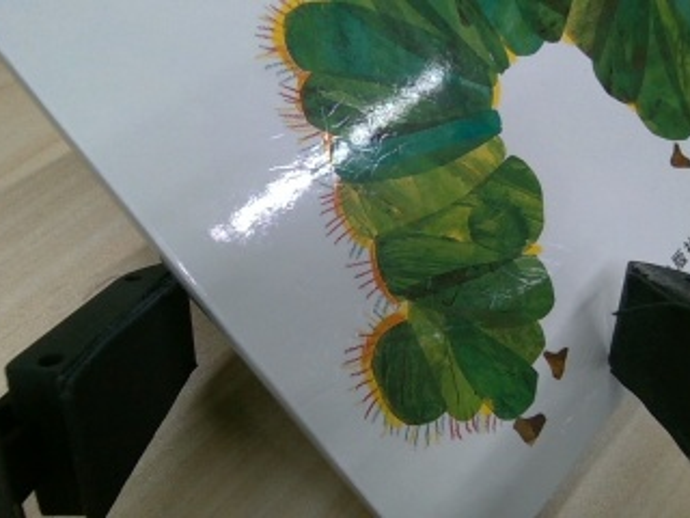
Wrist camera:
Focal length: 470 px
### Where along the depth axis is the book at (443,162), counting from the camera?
About 8.4 cm.

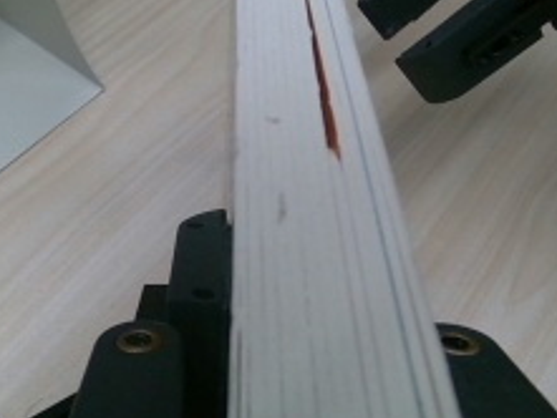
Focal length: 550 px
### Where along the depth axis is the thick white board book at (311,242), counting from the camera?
About 7.8 cm.

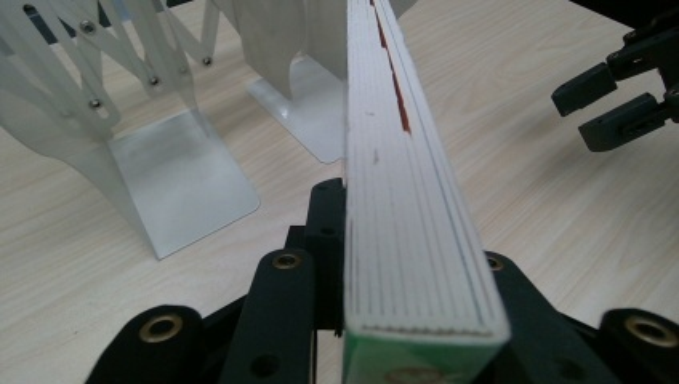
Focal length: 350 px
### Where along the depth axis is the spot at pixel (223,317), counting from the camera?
About 7.1 cm.

